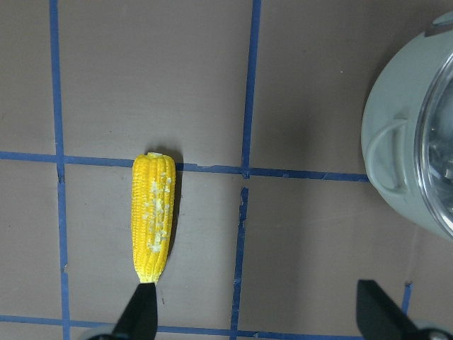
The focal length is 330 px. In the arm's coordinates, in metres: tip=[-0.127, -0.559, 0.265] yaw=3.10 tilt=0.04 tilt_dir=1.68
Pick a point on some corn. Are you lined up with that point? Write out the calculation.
Corn: at (153, 169)
Spot straight below the gripper: (238, 183)
Offset right in the image ≈ -0.099 m
Offset up in the image ≈ 0.027 m
Image right, in the arm's axes = (cos(yaw), sin(yaw)) = (cos(3.10), sin(3.10)) = (-0.999, 0.042)
Image up, in the arm's axes = (-sin(yaw), cos(yaw)) = (-0.042, -0.999)
Move = offset right × image right + offset up × image up = -0.099 × (-0.999, 0.042) + 0.027 × (-0.042, -0.999) = (0.098, -0.031) m
New position = tip + move = (-0.127, -0.559) + (0.098, -0.031) = (-0.029, -0.590) m
Distance to move = √(0.098² + (-0.031)²) = 0.103 m
Lined up (within 0.02 m)? 0.103 ≥ 0.02, so no
